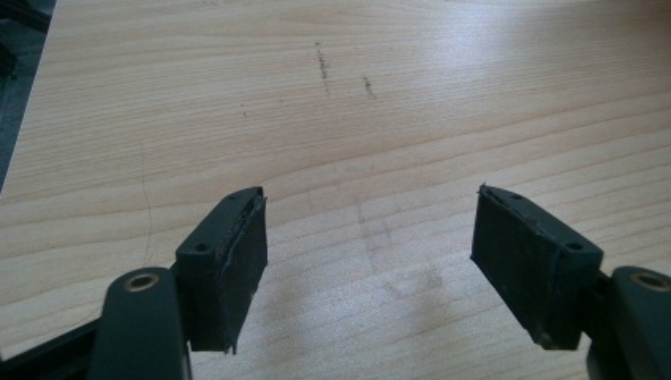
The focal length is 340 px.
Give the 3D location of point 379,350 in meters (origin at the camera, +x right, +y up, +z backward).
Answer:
(0.015, -0.054, -0.116)

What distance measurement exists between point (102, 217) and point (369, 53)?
0.497 feet

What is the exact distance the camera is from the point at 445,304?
0.12 meters

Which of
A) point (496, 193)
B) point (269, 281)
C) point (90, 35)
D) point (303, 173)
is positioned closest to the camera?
point (496, 193)

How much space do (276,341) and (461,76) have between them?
15.4 centimetres

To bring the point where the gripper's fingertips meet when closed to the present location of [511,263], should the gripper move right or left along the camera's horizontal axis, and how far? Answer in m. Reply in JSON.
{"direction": "right", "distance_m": 0.033}

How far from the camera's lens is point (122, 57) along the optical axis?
18.6 centimetres

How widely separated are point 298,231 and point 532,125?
0.12m

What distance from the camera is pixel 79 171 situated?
15.0 cm

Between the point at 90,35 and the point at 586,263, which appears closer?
the point at 586,263

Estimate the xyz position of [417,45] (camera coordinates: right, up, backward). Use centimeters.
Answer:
(4.5, 8.1, -19.2)

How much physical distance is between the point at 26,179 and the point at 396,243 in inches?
6.31

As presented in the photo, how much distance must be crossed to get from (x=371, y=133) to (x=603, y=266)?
0.10 meters

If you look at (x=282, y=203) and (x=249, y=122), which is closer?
(x=282, y=203)

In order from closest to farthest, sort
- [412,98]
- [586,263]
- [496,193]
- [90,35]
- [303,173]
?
[586,263]
[496,193]
[303,173]
[412,98]
[90,35]

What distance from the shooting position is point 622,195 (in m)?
0.14

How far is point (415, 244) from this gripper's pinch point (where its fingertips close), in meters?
0.03

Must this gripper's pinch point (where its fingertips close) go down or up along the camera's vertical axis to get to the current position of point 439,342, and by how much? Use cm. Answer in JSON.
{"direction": "down", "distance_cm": 4.5}

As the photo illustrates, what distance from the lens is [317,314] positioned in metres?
0.12

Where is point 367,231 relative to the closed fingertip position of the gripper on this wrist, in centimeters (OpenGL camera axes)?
(0.3, -0.9, -2.3)

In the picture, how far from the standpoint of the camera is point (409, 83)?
0.581ft

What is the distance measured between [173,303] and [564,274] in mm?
74

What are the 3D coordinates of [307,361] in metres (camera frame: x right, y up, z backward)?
(-0.009, -0.057, -0.114)

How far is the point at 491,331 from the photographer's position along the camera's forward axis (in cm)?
11.8

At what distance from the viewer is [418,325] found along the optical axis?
119 millimetres

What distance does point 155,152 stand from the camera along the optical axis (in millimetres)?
155
